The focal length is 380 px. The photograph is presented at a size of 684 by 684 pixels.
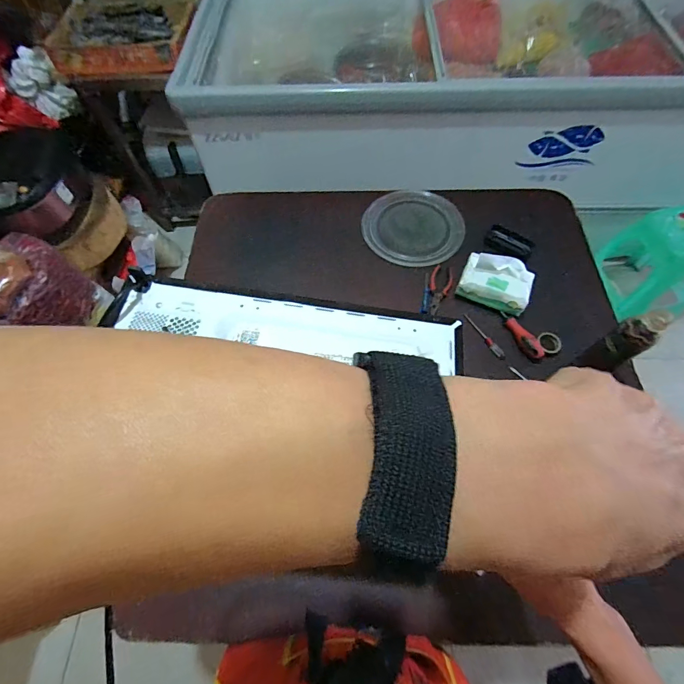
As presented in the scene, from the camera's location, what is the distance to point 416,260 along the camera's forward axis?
901 millimetres

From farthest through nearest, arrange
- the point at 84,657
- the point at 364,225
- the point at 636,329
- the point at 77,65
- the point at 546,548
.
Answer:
the point at 77,65 > the point at 84,657 > the point at 364,225 > the point at 636,329 > the point at 546,548

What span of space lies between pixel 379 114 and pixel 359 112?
84 millimetres

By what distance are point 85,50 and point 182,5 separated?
16.19 inches

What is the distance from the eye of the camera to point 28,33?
1.562m

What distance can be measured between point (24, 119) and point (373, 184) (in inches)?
57.58

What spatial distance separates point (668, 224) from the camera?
4.650ft

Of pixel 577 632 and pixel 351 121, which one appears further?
pixel 351 121

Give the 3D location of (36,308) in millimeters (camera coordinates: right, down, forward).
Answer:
(-894, -98, 1103)

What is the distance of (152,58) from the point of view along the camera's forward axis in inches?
53.46

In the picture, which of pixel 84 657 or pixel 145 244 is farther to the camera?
pixel 145 244

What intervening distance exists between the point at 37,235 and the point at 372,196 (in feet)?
3.601

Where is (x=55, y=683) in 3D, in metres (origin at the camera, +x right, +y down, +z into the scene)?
(-0.838, 0.999, 1.102)

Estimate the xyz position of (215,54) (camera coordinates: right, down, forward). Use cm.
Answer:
(-48.7, -110.5, 145.0)

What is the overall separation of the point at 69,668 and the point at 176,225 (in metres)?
1.818

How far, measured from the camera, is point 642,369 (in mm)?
1771

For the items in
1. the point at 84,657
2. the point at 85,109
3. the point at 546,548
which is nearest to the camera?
the point at 546,548

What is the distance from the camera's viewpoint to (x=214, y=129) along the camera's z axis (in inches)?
52.59

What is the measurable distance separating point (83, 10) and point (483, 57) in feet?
5.326

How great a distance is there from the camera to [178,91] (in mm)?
1216

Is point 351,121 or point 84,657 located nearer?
point 84,657

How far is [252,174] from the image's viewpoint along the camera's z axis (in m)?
1.547

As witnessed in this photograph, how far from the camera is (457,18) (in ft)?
5.203
